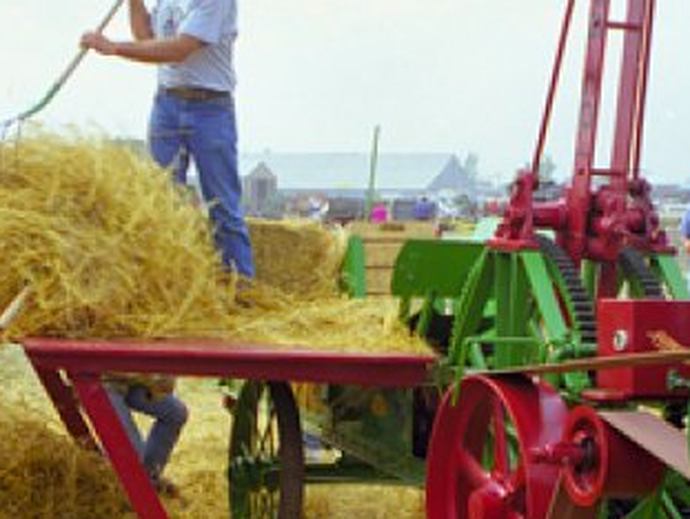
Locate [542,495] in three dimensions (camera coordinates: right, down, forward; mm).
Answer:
(538, 644, 3569)

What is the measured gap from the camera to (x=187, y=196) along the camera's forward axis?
5.78 meters

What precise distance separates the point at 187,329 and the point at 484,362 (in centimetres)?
140

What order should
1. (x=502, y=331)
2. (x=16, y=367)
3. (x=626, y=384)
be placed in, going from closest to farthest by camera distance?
(x=626, y=384) → (x=502, y=331) → (x=16, y=367)

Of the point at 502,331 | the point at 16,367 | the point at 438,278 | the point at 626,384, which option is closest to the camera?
the point at 626,384

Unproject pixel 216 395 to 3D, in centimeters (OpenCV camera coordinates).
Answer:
(-108, 115, 1117)

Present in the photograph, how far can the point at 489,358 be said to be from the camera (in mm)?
4416

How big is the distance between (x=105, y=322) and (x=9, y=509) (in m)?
1.17

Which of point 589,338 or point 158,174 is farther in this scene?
point 158,174

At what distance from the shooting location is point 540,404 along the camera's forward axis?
12.2 ft

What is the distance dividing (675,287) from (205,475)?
4083mm

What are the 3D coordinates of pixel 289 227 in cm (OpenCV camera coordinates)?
(-27, -15, 642)

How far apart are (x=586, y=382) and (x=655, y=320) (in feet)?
0.84

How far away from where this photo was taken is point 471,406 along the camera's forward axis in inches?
164

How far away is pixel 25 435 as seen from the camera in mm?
5916

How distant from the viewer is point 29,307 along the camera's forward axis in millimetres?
4938

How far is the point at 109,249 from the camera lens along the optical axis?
5.12 metres

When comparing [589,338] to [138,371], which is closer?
[589,338]

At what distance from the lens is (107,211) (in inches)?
209

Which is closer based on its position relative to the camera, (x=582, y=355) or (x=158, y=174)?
(x=582, y=355)

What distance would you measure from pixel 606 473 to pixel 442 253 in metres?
2.06

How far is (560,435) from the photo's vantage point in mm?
3544

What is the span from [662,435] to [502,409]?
886mm
